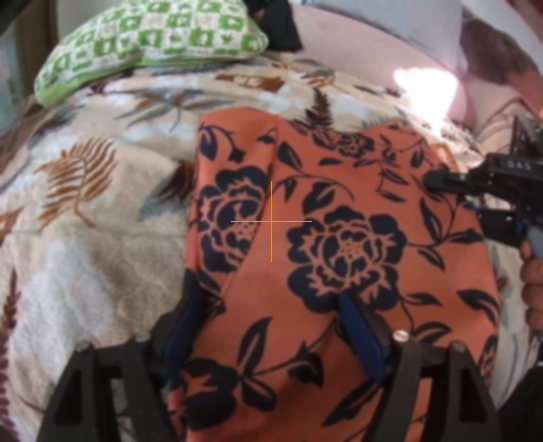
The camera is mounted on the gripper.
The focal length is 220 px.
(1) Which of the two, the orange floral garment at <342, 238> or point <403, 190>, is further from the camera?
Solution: Point <403, 190>.
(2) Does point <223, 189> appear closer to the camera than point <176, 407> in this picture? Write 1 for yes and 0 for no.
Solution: 0
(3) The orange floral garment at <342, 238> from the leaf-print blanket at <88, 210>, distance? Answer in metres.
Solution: Approximately 0.197 m.
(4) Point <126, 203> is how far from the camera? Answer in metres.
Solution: Approximately 0.155 m.
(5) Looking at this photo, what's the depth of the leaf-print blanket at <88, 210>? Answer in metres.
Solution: Approximately 0.139 m.
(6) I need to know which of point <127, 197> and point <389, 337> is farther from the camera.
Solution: Point <127, 197>.
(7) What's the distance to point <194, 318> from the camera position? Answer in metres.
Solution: Approximately 0.090 m.
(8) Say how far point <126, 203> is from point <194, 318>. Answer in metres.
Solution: Approximately 0.122 m.
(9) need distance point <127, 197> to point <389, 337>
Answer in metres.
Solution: Approximately 0.201 m.
